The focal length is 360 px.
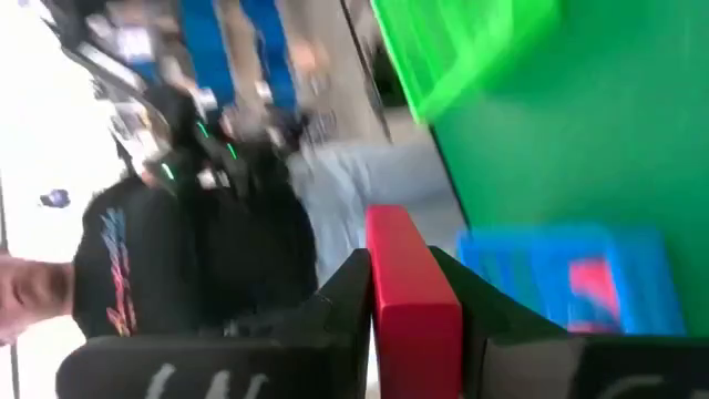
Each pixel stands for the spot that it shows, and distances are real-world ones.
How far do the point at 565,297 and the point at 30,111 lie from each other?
2746mm

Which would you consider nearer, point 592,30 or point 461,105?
point 592,30

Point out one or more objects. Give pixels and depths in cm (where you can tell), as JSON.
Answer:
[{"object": "dark shirt", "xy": [166, 266]}, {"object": "blue tray", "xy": [554, 276], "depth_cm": 25.2}]

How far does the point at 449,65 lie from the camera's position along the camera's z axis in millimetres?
290

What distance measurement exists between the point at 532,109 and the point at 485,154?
63 millimetres

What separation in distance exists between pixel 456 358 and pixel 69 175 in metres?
2.580

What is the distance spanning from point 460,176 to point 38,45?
276.4 cm

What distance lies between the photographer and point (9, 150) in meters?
1.966

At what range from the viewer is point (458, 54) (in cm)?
29.2

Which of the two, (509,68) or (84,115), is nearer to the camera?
(509,68)

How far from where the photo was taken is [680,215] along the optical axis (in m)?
0.181

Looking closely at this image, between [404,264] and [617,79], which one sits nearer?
[404,264]

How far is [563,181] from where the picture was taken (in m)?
0.241

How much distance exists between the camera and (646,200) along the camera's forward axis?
195 millimetres

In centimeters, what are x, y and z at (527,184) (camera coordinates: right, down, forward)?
(13.1, -1.4, 27.2)

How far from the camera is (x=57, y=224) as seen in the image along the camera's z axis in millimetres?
1975

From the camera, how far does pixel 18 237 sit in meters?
1.910

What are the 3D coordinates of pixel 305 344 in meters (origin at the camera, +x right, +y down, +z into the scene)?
(-0.005, 0.014, 0.034)
